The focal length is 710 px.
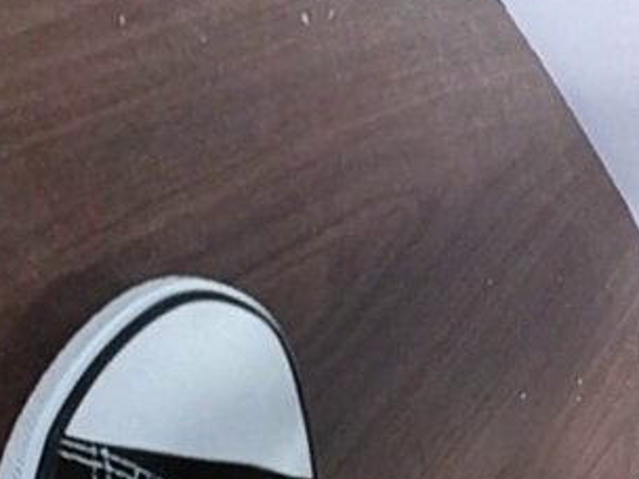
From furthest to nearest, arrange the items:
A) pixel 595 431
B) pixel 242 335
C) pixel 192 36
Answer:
pixel 595 431, pixel 192 36, pixel 242 335

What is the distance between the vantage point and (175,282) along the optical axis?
0.189 meters

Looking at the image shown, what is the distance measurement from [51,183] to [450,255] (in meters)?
0.195

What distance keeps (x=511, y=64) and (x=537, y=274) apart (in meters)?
0.176

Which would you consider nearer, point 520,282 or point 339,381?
point 339,381

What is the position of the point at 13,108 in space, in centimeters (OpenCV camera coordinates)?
(-10.0, -4.6, 21.8)

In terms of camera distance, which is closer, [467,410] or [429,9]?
[467,410]

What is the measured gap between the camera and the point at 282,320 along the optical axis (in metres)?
0.255

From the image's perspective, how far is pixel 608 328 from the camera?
42.4cm

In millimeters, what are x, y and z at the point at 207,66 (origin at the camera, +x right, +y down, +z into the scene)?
(-46, -72, 285)

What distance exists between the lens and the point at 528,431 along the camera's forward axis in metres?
0.324

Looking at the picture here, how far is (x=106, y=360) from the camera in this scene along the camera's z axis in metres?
0.165

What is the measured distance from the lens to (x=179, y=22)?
0.935ft

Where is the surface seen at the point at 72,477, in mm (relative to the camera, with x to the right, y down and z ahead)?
(-57, 53, 149)

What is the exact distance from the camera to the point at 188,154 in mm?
258

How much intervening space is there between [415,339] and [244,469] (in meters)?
0.143

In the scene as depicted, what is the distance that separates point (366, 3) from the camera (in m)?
0.387

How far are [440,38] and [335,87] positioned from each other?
0.421 ft

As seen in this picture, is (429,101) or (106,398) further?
(429,101)

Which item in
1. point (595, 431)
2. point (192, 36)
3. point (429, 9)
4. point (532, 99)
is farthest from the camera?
point (532, 99)

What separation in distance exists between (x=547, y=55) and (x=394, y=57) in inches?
9.92

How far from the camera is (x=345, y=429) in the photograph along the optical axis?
0.251 metres

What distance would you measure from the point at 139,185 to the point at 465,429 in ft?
0.559
